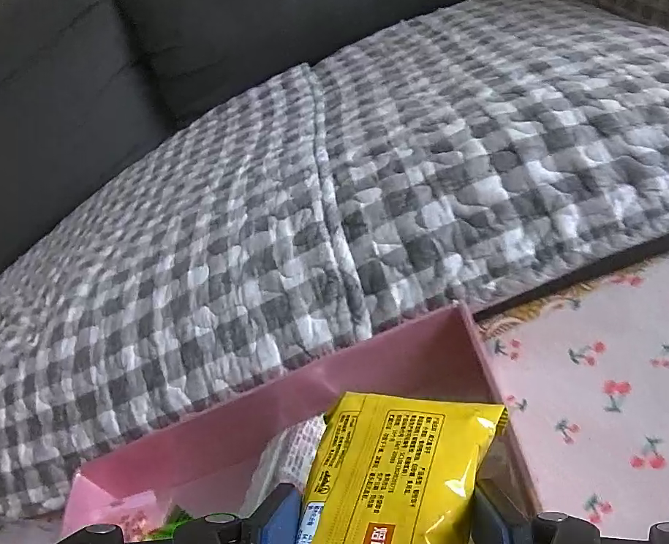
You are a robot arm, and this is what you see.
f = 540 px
From the look of it, point 412,14 is 63.0 cm from the camera.
The estimated depth of point 23,454 from the camera is 33.8 cm.
The yellow snack packet seen at 401,515 is at a depth of 11.6 cm.
In this photo, of point 35,47 and point 632,337, the more distant one is point 35,47.
The depth at point 348,148 is 37.9 cm.
From where the picture was taken, point 466,335 is about 23.4 cm away.
From where the picture was taken, point 560,414 is about 22.1 cm away.
The real-world distance between the yellow snack packet seen at 401,515 and point 23,454 is approximately 33.9 cm.
